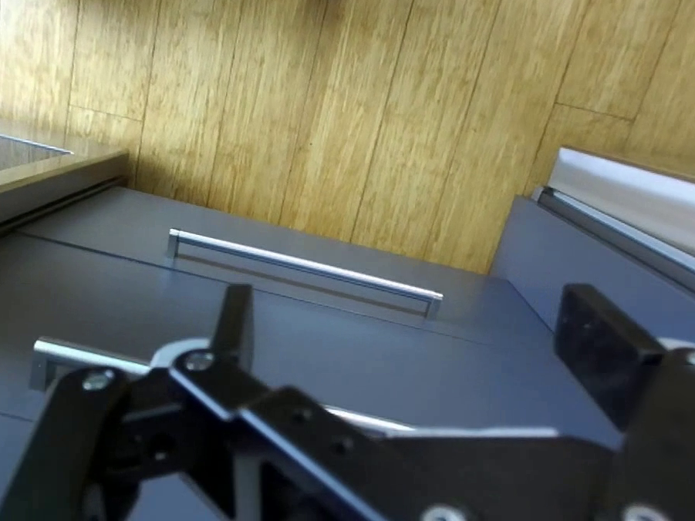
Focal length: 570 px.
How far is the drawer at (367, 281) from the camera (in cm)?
79.9
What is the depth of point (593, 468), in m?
0.088
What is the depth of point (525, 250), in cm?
90.8
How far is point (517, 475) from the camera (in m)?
0.088
